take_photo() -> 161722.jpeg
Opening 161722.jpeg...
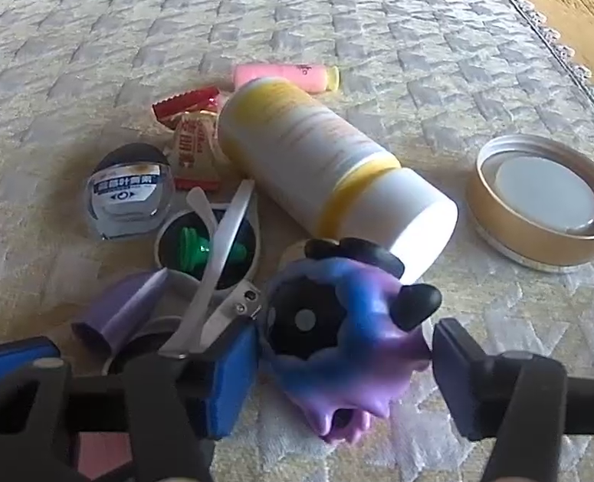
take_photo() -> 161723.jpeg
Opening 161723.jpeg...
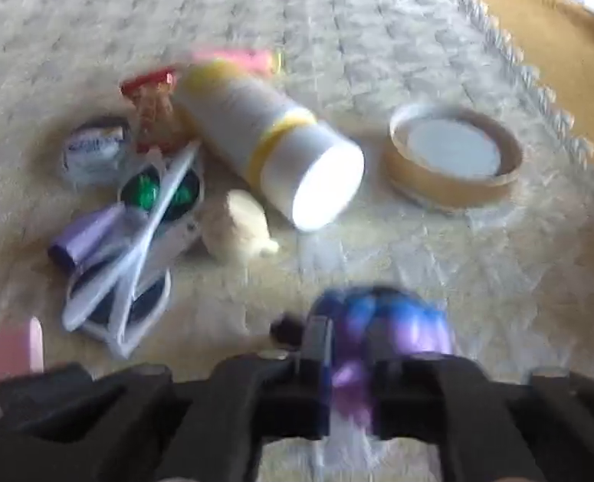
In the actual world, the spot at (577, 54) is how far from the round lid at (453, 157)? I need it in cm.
28.8 centimeters
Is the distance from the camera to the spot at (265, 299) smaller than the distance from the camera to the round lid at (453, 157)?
Yes
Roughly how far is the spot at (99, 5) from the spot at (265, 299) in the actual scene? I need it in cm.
34.0 centimeters
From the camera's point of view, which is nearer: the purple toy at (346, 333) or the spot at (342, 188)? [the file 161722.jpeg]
The purple toy at (346, 333)
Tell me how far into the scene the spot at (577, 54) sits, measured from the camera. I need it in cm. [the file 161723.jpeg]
47.6 centimeters
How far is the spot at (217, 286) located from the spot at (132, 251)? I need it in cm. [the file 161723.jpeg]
4.1 centimeters
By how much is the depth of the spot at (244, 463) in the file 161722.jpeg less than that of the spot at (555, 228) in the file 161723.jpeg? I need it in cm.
12.1 centimeters
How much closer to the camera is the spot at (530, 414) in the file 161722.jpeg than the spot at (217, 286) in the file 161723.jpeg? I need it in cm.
16.8 centimeters
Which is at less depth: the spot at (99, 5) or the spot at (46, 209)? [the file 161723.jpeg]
The spot at (46, 209)
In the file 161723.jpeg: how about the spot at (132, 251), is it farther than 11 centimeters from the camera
Yes
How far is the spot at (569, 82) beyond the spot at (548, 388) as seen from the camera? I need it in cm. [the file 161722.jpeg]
30.4 centimeters
